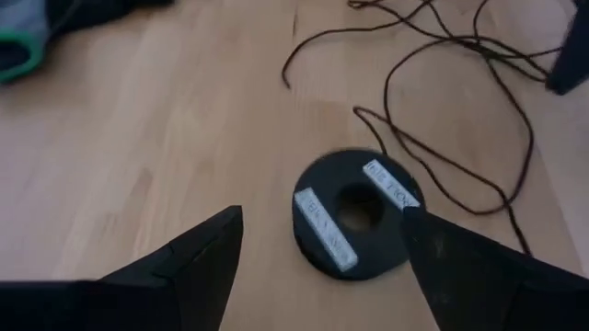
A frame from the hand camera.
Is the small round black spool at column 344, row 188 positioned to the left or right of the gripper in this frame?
It's right for the small round black spool at column 344, row 188.

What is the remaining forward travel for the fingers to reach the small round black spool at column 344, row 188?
Around 52 mm to go.

